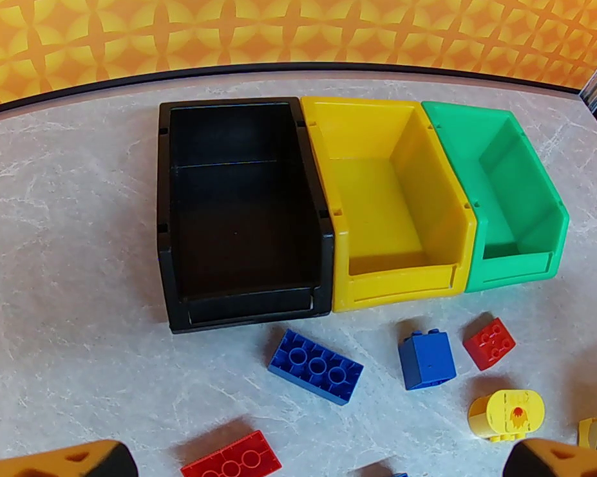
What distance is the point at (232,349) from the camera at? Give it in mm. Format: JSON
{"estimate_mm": 327}
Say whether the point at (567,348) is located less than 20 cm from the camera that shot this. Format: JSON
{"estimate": false}
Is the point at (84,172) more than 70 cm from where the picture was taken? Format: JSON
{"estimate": false}
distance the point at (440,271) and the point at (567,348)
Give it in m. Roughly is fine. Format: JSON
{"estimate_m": 0.19}
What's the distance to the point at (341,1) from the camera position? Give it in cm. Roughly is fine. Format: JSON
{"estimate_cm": 45}
